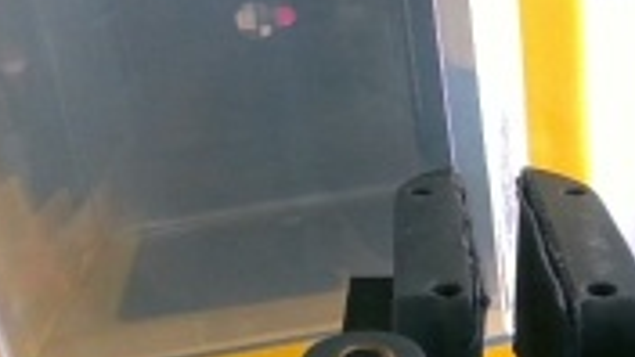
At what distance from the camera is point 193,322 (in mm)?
119

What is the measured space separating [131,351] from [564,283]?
0.067 metres

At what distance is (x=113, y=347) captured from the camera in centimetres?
11.9

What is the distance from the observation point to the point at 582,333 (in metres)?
0.073

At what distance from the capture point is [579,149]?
4.31 inches

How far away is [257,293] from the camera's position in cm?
12.0

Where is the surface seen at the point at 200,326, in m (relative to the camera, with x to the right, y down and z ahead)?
(-0.017, 0.022, 0.119)

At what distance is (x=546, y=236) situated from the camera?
8.5cm

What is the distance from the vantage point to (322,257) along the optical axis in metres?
0.121

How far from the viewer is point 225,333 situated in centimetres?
11.7

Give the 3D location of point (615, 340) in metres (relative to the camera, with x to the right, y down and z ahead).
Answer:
(0.029, 0.016, 0.073)
